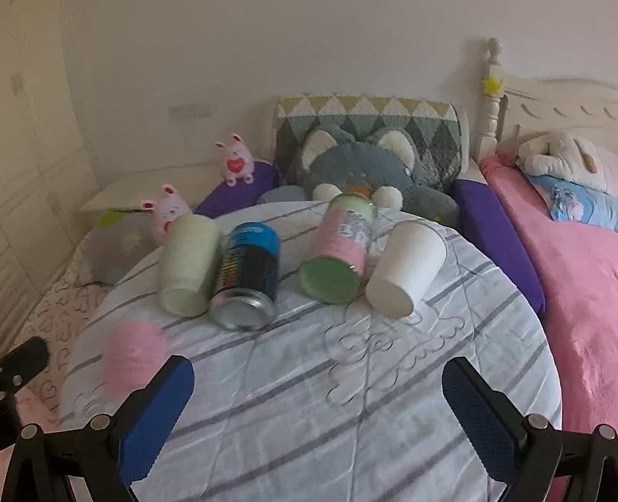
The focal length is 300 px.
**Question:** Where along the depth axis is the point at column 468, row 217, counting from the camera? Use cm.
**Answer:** About 72.2 cm

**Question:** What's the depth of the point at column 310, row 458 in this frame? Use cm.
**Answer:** About 18.7 cm

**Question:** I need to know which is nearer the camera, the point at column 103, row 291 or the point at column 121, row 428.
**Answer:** The point at column 121, row 428

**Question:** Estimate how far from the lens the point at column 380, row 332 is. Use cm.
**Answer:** About 28.0 cm

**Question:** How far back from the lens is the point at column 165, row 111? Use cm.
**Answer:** About 129.2 cm

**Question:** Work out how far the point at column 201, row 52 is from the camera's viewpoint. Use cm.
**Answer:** About 107.0 cm

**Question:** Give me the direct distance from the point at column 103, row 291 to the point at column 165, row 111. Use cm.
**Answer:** About 93.4 cm

